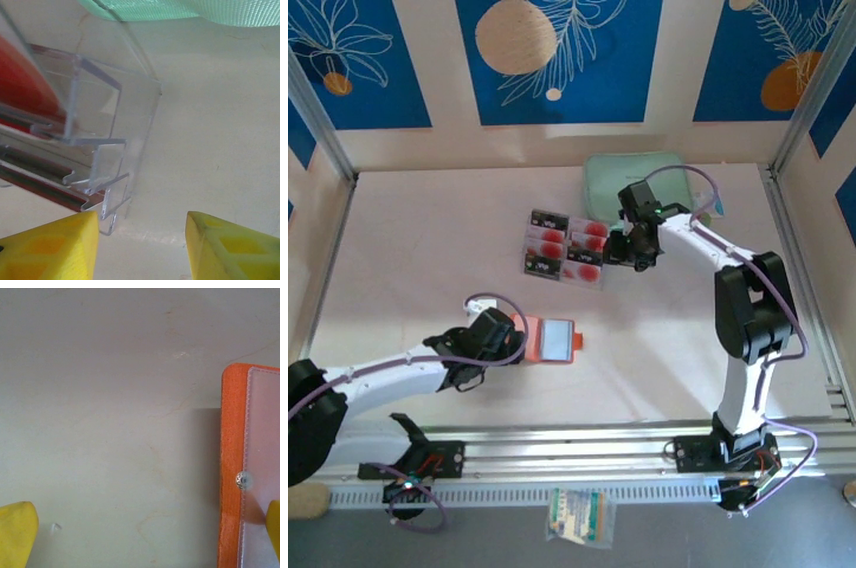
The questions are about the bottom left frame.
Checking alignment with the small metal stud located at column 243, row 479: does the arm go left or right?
right
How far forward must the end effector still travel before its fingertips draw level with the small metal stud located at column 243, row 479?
around 0.4 inches
